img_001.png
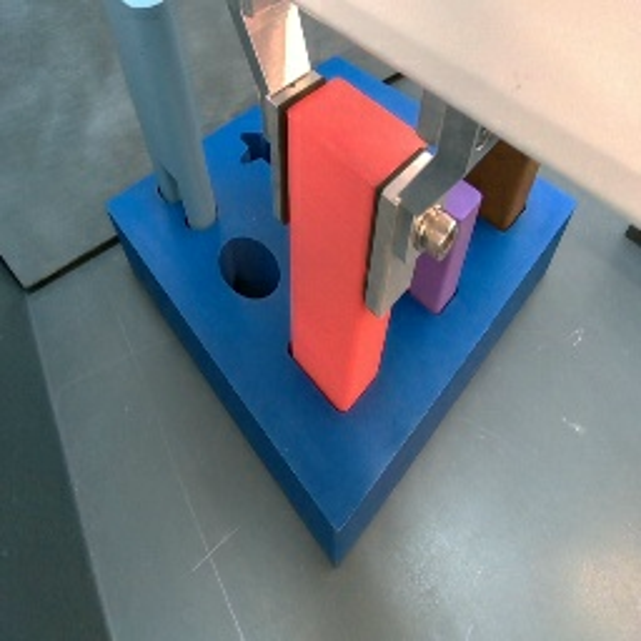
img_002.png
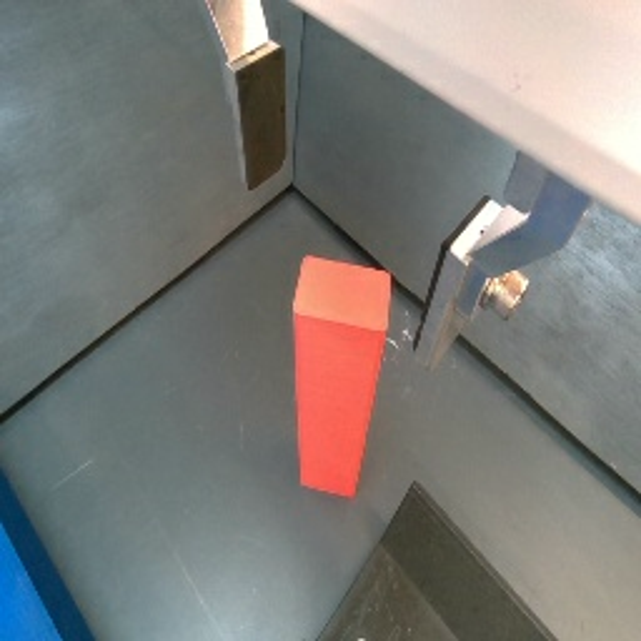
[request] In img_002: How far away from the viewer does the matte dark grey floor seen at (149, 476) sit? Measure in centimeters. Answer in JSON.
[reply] {"value_cm": 28.6}
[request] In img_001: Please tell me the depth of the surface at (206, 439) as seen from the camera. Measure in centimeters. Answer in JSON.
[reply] {"value_cm": 24.1}
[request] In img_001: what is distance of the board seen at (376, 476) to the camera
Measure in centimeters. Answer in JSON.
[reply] {"value_cm": 17.9}
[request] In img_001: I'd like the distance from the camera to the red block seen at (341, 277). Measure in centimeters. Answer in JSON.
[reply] {"value_cm": 13.9}
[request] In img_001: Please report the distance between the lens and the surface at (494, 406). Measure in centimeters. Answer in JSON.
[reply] {"value_cm": 24.5}
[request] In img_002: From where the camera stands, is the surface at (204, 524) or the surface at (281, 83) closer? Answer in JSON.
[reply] {"value": "surface at (281, 83)"}
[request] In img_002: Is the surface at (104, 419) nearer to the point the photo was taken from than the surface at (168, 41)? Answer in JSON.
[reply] {"value": true}
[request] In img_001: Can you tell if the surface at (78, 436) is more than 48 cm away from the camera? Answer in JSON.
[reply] {"value": false}
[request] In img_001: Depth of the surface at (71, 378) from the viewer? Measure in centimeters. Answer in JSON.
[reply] {"value_cm": 26.6}
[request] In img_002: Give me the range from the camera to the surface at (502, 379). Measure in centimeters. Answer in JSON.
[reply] {"value_cm": 32.7}
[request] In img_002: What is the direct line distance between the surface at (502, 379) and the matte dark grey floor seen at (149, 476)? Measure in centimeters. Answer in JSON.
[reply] {"value_cm": 28.6}
